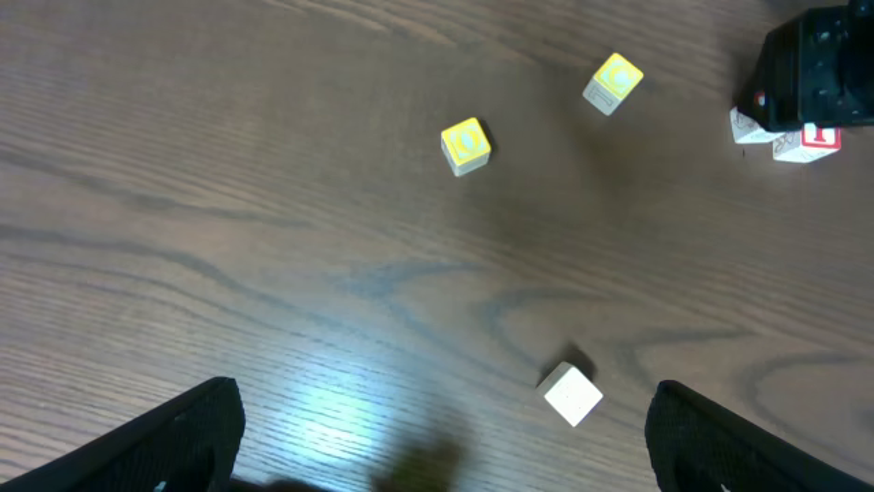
Check whether the block located at (566, 388) sits less than 10 centimeters away from the jaw tips.
Answer:
no
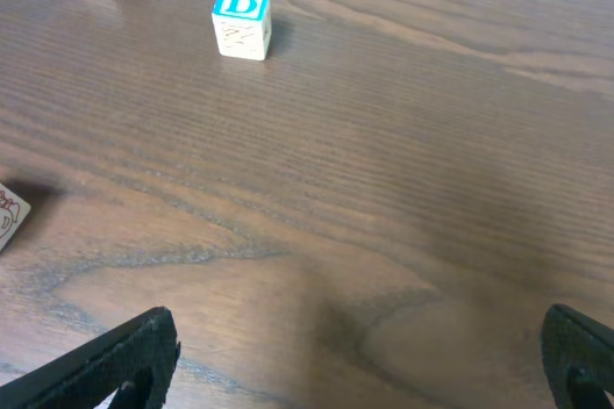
Check whether the block located at (242, 12) sits less than 50 centimeters away from the jaw tips.
Answer:
yes
